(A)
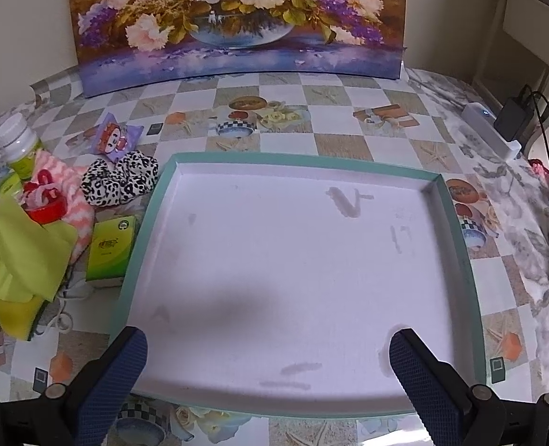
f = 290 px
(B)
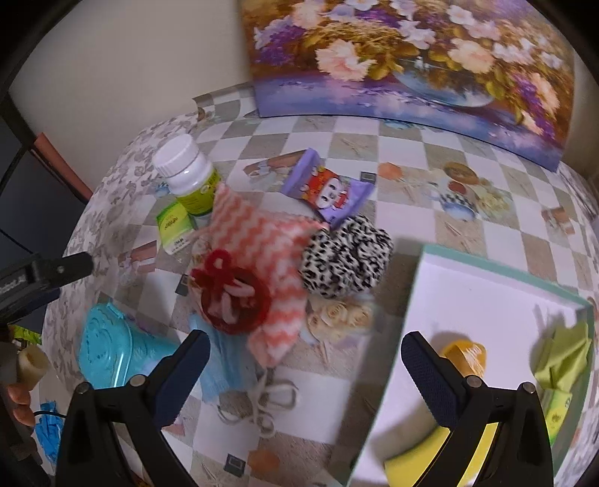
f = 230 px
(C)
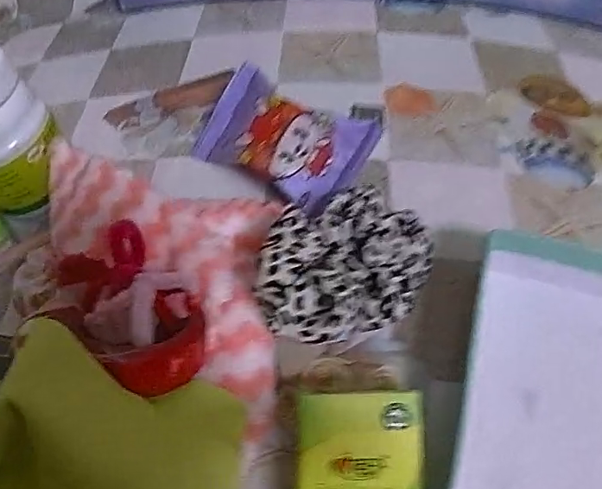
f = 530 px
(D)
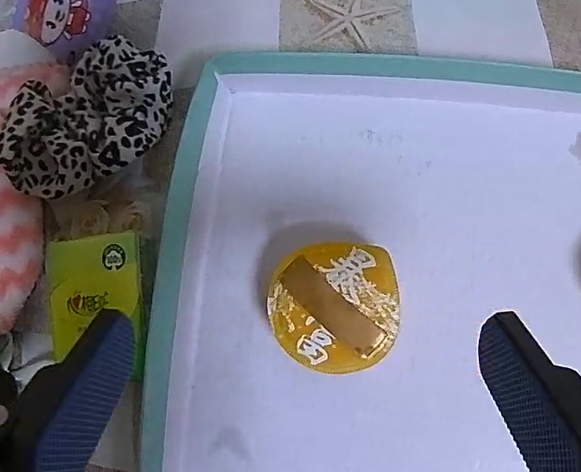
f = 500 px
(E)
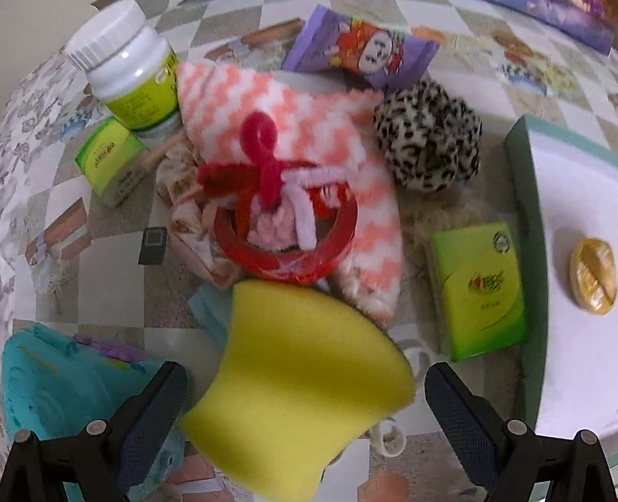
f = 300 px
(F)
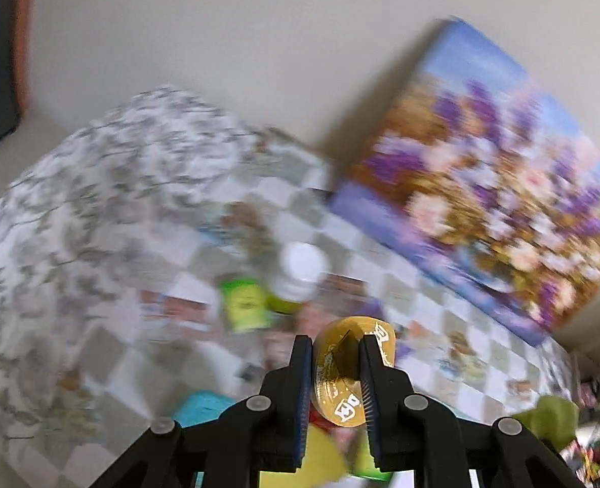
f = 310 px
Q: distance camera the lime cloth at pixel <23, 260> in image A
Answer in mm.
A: 177 millimetres
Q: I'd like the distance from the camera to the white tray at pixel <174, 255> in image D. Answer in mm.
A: 190 millimetres
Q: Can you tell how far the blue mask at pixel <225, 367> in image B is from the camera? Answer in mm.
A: 172 millimetres
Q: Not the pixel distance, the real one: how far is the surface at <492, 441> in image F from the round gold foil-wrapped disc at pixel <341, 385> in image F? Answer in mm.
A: 67 millimetres
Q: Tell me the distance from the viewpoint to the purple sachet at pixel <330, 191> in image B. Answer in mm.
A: 209 millimetres
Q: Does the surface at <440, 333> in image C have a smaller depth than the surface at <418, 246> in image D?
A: no
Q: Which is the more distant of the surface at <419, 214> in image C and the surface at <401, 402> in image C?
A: the surface at <419, 214> in image C
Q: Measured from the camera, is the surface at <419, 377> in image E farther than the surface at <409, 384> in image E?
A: yes
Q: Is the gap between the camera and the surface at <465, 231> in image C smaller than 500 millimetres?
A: yes
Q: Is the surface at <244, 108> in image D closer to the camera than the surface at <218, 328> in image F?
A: yes
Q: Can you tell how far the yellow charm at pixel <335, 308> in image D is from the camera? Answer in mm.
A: 178 millimetres
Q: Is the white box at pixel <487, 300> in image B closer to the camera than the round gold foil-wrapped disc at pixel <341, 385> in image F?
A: no
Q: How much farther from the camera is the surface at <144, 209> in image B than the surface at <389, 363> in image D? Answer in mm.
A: 118 millimetres
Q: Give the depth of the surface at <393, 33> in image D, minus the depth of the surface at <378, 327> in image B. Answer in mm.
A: 30 millimetres
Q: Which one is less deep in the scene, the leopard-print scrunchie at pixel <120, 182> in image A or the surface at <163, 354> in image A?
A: the surface at <163, 354> in image A
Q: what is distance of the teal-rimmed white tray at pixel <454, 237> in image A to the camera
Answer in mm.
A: 246 millimetres
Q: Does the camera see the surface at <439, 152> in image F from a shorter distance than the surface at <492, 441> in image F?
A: no
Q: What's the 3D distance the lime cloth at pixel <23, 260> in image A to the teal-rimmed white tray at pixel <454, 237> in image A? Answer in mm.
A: 393 millimetres
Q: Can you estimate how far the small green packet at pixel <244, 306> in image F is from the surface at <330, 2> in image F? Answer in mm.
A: 498 millimetres
